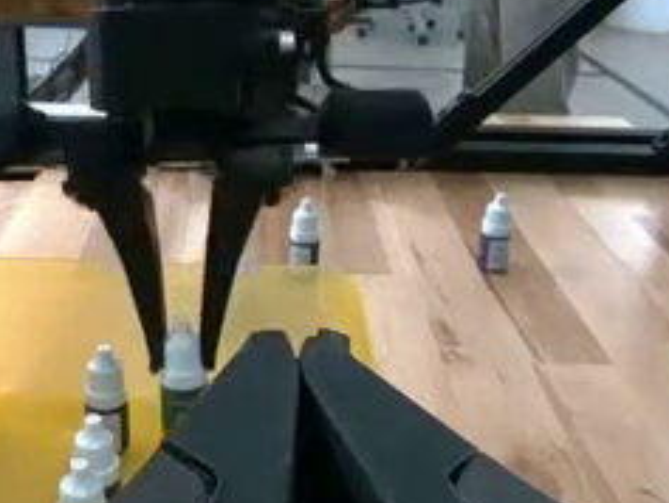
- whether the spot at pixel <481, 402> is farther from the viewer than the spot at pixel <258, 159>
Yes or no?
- Yes
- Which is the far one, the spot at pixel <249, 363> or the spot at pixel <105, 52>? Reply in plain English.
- Of the spot at pixel <249, 363> and the spot at pixel <105, 52>, the one farther from the camera is the spot at pixel <105, 52>.
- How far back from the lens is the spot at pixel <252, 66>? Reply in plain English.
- The distance between the lens and the spot at pixel <252, 66> is 29.1 centimeters.
